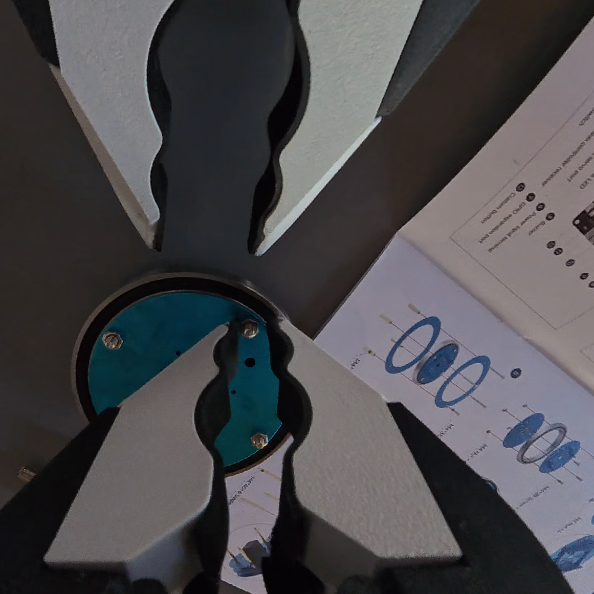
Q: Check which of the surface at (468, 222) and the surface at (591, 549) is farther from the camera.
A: the surface at (591, 549)
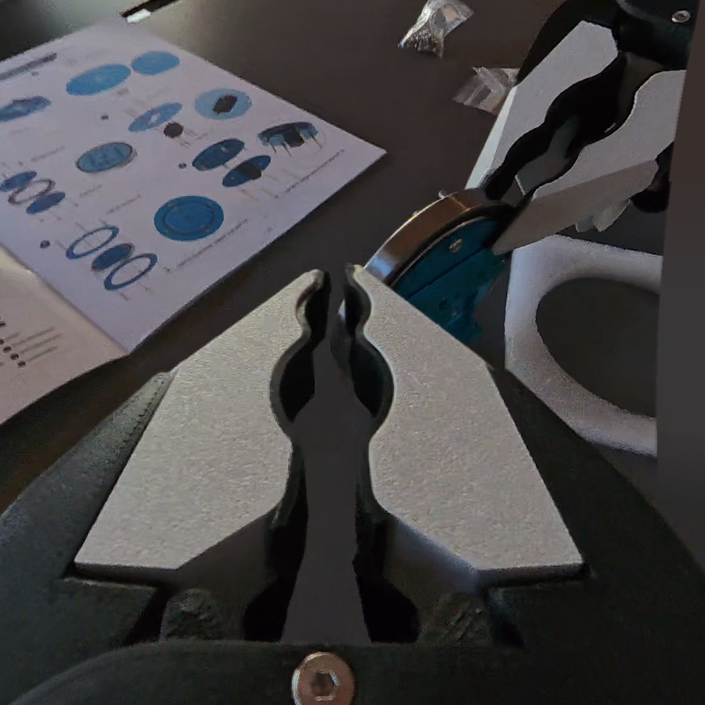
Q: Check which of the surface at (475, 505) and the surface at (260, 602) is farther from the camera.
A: the surface at (260, 602)
